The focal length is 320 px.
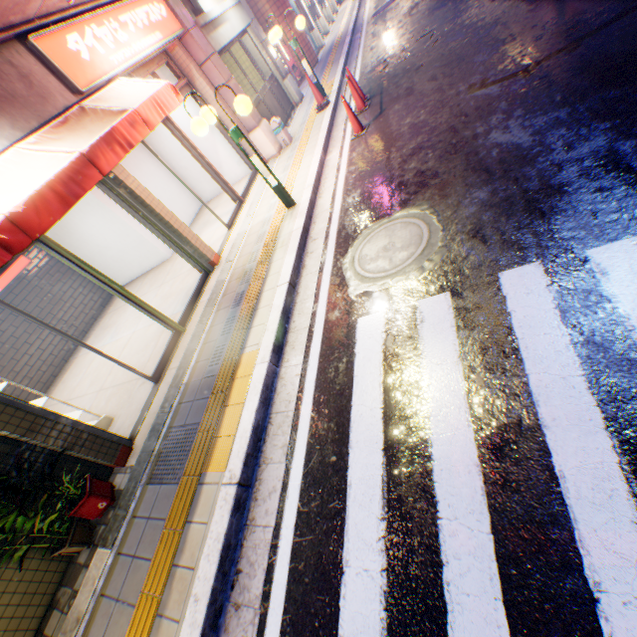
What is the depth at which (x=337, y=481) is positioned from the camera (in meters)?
2.78

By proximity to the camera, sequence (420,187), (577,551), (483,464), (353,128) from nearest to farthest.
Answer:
1. (577,551)
2. (483,464)
3. (420,187)
4. (353,128)

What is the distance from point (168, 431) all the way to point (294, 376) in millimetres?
1972

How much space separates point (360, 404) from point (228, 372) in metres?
2.02

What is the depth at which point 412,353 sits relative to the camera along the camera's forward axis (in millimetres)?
3092

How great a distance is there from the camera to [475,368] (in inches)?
105

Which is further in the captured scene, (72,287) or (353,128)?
(72,287)

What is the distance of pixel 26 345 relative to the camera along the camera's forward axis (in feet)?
27.5

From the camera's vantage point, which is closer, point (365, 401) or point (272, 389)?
point (365, 401)

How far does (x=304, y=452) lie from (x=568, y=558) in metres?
2.06

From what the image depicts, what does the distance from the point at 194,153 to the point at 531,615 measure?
8841 mm

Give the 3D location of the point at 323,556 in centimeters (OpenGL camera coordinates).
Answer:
(4, -186, -248)

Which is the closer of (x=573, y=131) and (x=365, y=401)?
(x=365, y=401)

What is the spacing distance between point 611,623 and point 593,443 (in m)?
0.88

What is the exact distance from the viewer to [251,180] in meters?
8.98

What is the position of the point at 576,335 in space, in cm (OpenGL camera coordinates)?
(193, -13, -238)

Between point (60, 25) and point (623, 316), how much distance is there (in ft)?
26.2

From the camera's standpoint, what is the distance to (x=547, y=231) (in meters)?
3.03

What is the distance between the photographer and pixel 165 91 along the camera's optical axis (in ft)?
17.2

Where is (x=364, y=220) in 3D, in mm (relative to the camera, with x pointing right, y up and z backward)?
(723, 1531, -4973)

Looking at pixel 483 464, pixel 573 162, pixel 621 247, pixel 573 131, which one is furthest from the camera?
pixel 573 131

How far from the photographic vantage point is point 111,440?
14.0ft

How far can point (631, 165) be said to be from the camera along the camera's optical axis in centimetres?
293
